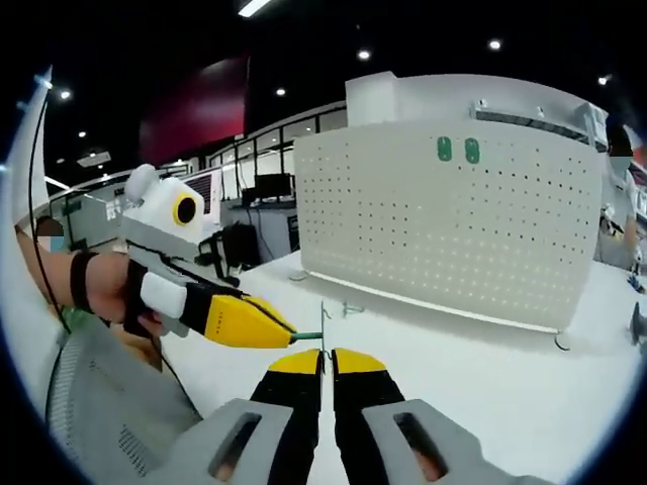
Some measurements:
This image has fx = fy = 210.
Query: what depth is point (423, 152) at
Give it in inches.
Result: 13.0
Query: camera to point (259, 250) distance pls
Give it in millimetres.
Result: 2656
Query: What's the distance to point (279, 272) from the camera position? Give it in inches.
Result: 24.8
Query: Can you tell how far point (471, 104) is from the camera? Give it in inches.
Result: 52.8
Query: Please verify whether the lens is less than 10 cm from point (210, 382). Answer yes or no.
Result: no
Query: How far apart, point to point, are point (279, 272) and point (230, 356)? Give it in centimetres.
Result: 34.8
